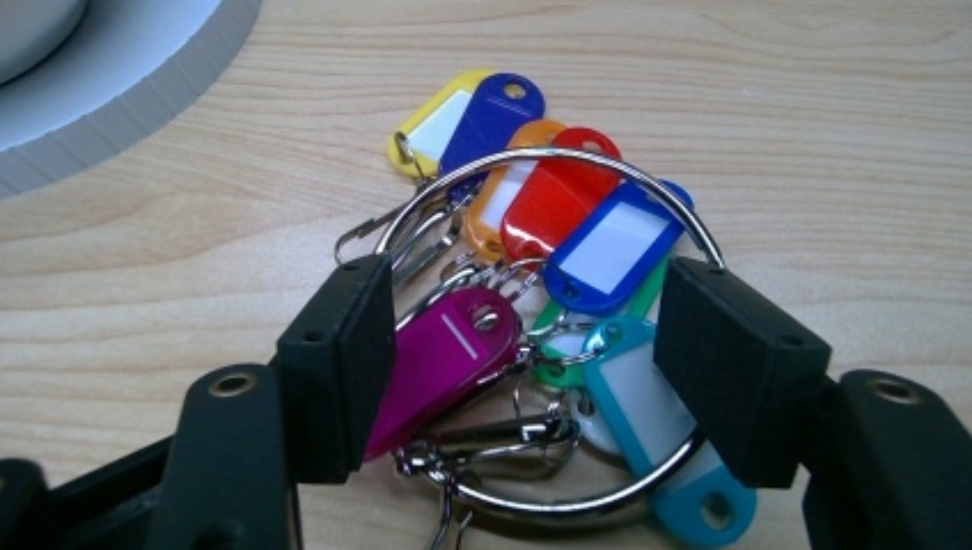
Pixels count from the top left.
Query: If someone pokes the right side of the magenta tag located at (457, 340) from the camera's perspective, does it slide closer or farther with respect to the blue plastic tag located at (608, 255)?
Result: farther
Query: A pointer held at the blue plastic tag located at (608, 255) should indicate the magenta tag located at (457, 340). Which way in the image does it aim horizontally, right or left?
Result: left
Query: If pixel rows were numbered from the bottom of the photo upward, which of the blue plastic tag located at (608, 255) or the magenta tag located at (457, 340) would sit on a higher-numbered row?
Result: the blue plastic tag
Query: If you spun the picture half a turn, which of the blue plastic tag located at (608, 255) or the magenta tag located at (457, 340) would sit lower in the frame?
Result: the blue plastic tag
